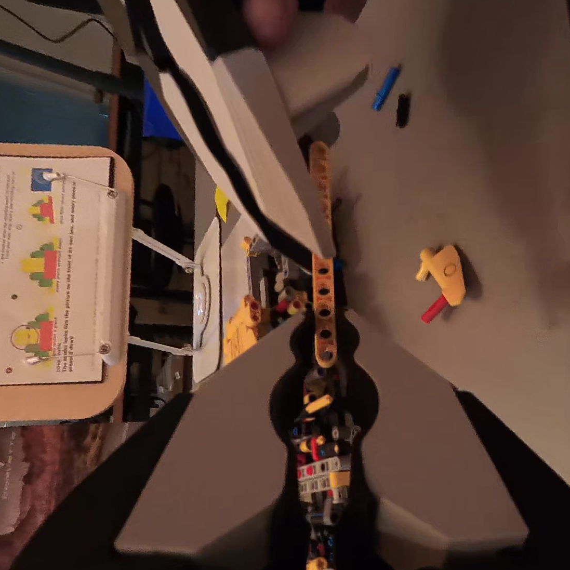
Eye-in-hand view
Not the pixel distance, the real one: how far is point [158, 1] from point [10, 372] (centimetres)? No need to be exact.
49

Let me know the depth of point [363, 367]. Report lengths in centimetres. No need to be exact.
10

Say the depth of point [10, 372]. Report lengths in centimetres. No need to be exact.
50

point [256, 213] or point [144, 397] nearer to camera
point [256, 213]

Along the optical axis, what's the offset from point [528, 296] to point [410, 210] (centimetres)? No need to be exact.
8

